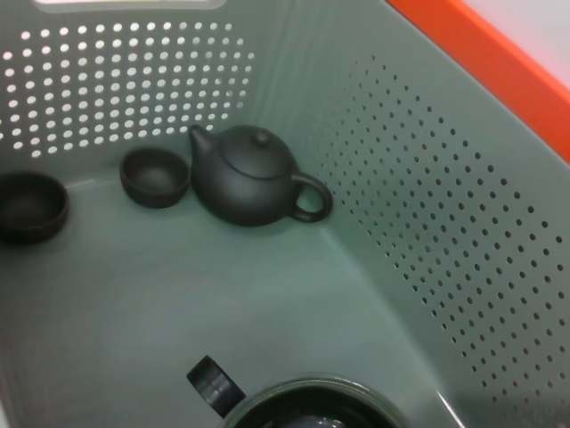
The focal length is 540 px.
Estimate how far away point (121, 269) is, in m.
0.343
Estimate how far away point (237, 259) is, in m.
0.375
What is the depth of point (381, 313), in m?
0.380
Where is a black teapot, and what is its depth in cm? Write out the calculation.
Location: (248, 178)
Edges: (191, 175), (307, 175)
Size in pixels = 307 - 191 = 116 px
Physical size ≈ 8.3 cm
Depth = focal length · physical size / size in pixels = 540 · 8.3 / 116 = 38.6 cm
